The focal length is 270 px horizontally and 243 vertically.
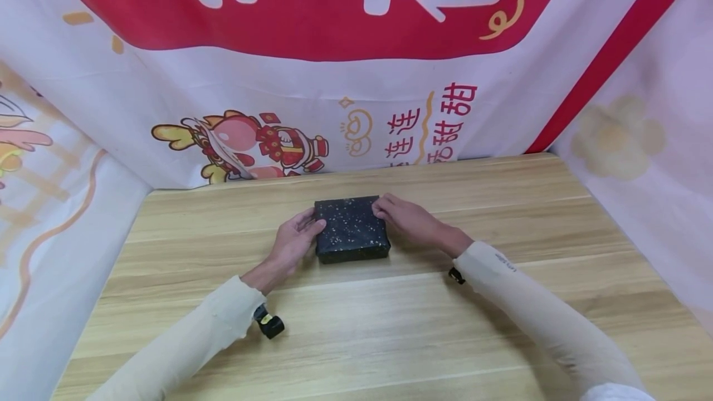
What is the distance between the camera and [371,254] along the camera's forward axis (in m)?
0.479

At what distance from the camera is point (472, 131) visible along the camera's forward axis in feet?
1.940

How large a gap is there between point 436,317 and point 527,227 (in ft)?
0.935

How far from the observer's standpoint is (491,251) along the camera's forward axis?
1.272ft

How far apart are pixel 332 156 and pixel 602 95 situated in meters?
0.566

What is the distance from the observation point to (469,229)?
1.797 ft

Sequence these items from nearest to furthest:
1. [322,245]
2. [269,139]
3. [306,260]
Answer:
[322,245] → [306,260] → [269,139]

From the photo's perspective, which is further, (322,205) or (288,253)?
(322,205)

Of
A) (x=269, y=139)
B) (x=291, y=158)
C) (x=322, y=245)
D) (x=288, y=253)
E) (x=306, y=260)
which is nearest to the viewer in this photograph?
(x=288, y=253)

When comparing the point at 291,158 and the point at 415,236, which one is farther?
the point at 291,158

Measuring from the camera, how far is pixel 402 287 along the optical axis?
48.2 cm

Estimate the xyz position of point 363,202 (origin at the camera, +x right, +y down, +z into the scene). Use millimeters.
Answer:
(2, 5, 520)

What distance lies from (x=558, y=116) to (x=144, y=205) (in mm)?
962

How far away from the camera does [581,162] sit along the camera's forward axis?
613 millimetres

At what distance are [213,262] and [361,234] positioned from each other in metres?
0.303

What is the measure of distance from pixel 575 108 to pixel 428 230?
1.535ft

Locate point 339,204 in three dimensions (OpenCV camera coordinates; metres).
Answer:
(-0.043, 0.009, 0.521)

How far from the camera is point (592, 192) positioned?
59.9 centimetres

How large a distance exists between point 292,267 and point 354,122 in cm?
31.8

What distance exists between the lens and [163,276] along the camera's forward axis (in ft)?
1.674

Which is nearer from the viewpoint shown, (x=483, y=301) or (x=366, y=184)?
(x=483, y=301)

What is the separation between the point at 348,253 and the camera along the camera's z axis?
465 mm

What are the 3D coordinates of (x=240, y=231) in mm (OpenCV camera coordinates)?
(-254, 74, 560)
